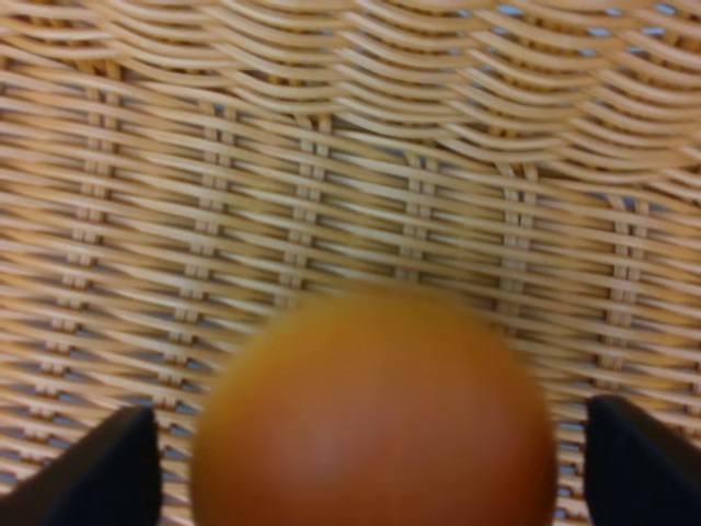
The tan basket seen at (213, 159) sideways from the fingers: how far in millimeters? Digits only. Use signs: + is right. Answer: -36
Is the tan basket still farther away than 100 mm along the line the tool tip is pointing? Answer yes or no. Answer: no
